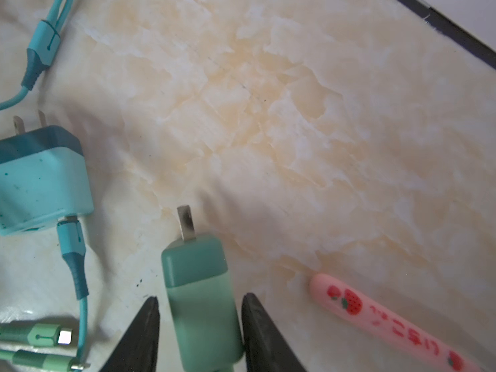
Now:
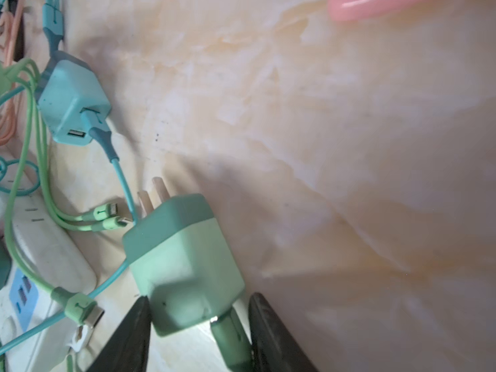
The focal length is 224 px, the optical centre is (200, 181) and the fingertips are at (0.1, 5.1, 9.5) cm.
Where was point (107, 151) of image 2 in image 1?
[79, 284]
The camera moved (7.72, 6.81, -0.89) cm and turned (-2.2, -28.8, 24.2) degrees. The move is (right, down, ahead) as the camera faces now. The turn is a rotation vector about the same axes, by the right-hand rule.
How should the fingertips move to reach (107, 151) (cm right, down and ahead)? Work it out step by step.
Same point in image 1: (79, 284)
Lens distortion: small
Corrected for the turn = (79, 284) rotated by (2.2, 28.8, -24.2) degrees = (244, 280)
Disparity in x = 244 - 107 = 137 px
Pixels from centre = 244 - 200 = 44 px
Depth = (focal length * move right - pixels from centre * move ahead) / disparity = (224 * 7.72 - 44 * (-0.89)) / 137 = (1729.28 - (-39.16)) / 137 = 1768.44 / 137 = 12.9 cm
Right of the camera = (x - centre x) * depth / focal length = (107 - 200) * 12.9 / 224 = -5.4 cm
Down from the camera = (y - centre y) * depth / focal length = (151 - 181) * 12.9 / 224 = -1.7 cm
Offset = (right, down, depth) - fingertips = (-5.4, -1.7, 12.9) - (0.1, 5.1, 9.5) = (-5.5, -6.8, 3.4) cm
Is that point where the fingertips would close? no
